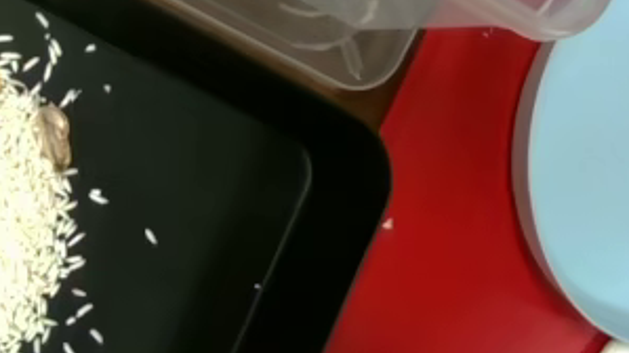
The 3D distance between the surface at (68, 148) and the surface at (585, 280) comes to 0.247 metres.
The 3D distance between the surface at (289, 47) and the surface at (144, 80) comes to 0.059 metres.
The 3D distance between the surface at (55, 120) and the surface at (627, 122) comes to 0.264 metres.
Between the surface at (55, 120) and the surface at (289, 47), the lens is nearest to the surface at (55, 120).
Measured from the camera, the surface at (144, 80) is 0.241 metres away.
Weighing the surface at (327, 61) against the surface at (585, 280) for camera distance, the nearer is the surface at (327, 61).
